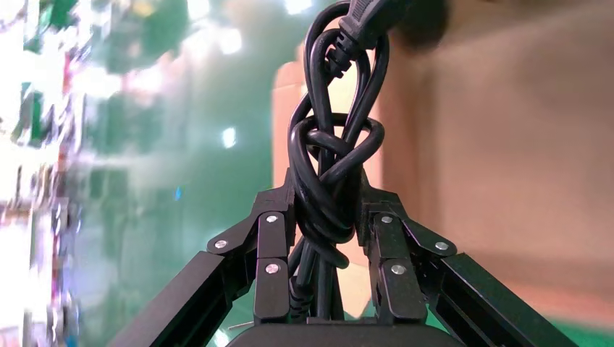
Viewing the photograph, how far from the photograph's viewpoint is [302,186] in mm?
137

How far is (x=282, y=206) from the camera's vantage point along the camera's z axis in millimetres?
129

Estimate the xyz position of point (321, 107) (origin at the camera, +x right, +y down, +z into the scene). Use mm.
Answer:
(6, -31, 139)

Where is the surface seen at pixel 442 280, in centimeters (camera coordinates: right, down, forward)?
(4.5, 3.4, 10.5)

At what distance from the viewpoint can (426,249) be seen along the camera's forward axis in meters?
0.108

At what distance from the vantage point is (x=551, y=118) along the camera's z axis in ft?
0.799

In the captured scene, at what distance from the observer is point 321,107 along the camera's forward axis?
13.9cm

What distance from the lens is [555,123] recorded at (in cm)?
24.2

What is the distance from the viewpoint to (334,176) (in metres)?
0.135

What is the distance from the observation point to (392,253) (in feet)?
0.333

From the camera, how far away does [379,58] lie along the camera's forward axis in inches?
5.38

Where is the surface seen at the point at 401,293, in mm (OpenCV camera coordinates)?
(26, 32, 86)
